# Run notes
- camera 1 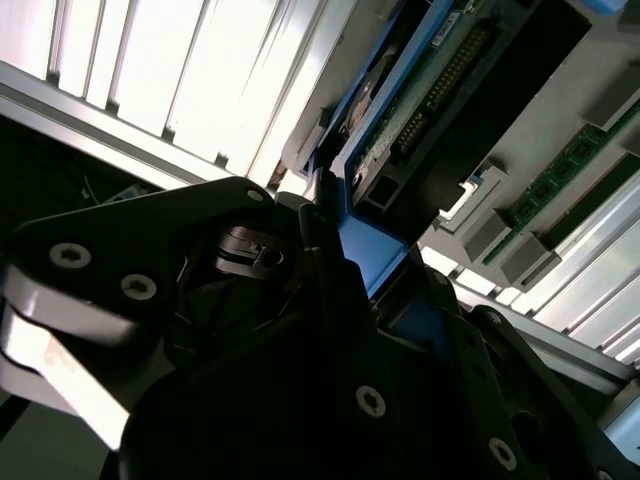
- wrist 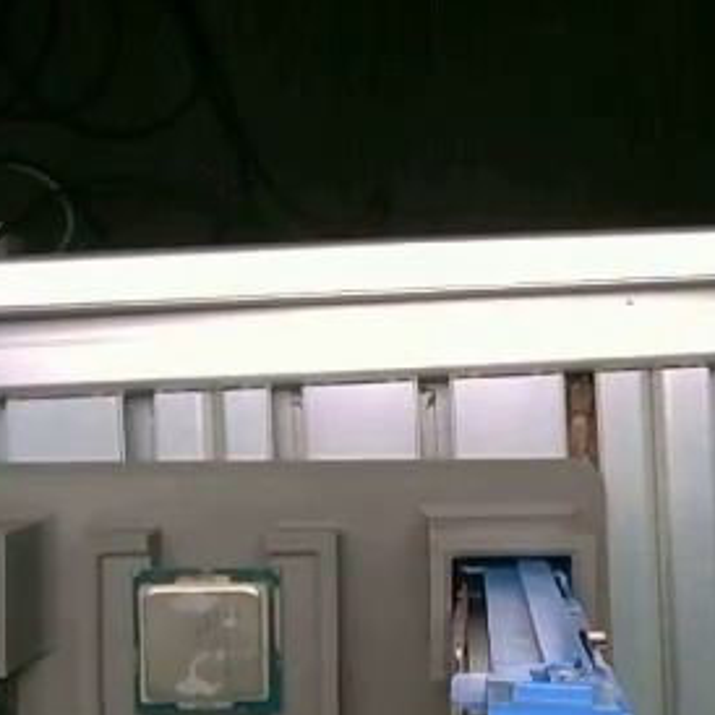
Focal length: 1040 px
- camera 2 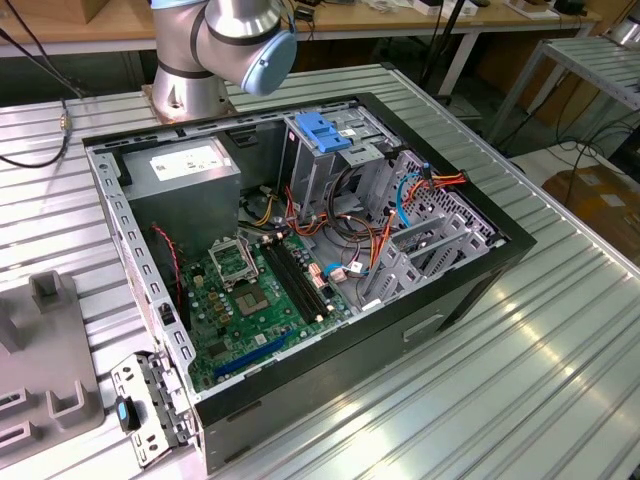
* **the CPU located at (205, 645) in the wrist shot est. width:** 3.6cm
